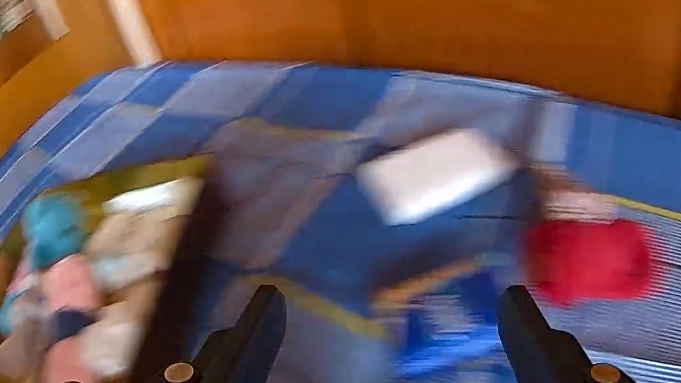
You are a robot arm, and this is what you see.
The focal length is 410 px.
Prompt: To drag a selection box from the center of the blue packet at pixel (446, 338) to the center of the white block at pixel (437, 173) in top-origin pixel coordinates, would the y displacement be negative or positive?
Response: Negative

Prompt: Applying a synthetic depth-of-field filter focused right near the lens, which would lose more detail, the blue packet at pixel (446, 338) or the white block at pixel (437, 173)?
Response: The white block

